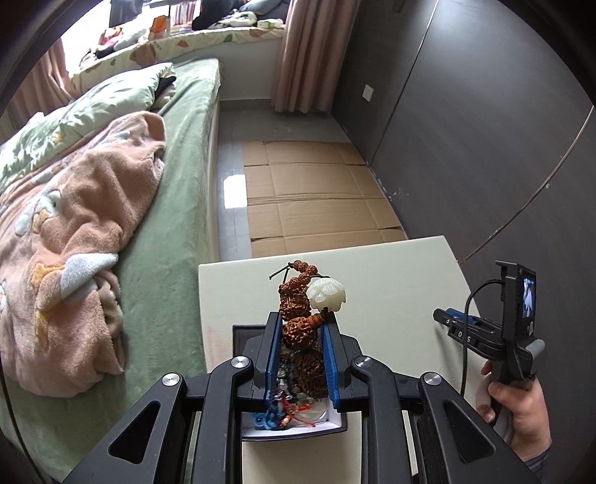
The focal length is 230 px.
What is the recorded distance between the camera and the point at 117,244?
0.828ft

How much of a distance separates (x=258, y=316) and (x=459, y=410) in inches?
9.74

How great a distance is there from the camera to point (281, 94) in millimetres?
1176

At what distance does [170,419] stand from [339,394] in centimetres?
5.6

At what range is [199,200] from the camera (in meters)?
0.40

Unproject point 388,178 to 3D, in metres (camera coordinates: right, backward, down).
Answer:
(0.442, -1.031, -0.403)

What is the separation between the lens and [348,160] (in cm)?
118.7

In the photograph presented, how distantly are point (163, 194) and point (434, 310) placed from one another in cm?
48.0

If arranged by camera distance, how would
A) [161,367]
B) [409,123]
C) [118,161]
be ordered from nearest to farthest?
1. [161,367]
2. [118,161]
3. [409,123]

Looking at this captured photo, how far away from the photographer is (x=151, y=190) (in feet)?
1.05

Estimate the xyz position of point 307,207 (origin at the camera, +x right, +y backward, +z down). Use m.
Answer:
(0.035, -0.960, -0.219)

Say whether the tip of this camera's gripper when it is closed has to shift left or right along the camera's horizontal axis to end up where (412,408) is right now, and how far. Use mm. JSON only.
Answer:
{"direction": "right", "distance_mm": 40}

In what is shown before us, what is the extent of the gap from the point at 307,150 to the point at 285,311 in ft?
4.08

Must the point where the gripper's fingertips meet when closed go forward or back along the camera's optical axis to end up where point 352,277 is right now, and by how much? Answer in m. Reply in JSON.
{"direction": "forward", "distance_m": 0.188}

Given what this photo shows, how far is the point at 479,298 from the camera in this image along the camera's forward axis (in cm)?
59.5

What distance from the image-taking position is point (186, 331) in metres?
0.25

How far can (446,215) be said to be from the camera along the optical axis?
28.32 inches

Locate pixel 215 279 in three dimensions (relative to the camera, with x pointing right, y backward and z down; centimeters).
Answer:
(-10.9, -28.4, 2.6)

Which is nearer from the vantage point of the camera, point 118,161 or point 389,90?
point 118,161

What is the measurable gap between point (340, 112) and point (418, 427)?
170.0cm

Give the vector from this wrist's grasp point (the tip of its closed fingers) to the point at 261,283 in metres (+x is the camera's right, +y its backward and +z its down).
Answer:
(-0.049, -0.163, -0.004)

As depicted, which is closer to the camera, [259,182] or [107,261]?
[107,261]

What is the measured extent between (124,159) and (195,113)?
32.3cm

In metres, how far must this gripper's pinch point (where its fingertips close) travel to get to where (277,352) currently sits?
0.04

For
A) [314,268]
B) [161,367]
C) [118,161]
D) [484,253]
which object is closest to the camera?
[314,268]

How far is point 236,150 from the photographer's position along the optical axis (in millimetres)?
1103

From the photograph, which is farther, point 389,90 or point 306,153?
point 306,153
